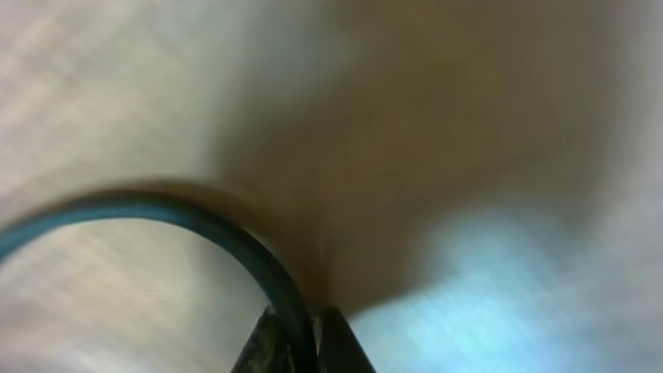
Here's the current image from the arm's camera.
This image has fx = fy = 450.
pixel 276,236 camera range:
10 centimeters
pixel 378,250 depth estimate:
9 centimeters
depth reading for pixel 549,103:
8 centimeters
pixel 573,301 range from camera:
9 centimeters
